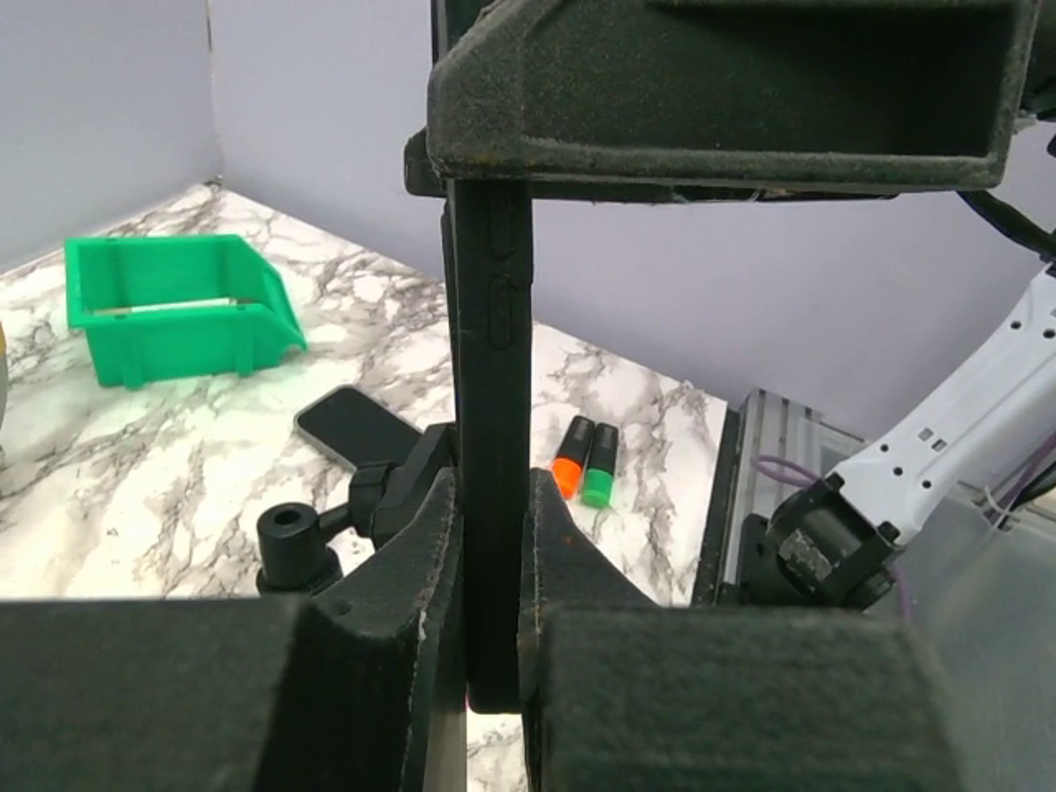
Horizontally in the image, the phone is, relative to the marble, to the right.
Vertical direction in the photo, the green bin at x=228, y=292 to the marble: down.
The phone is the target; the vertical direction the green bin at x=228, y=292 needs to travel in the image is down.
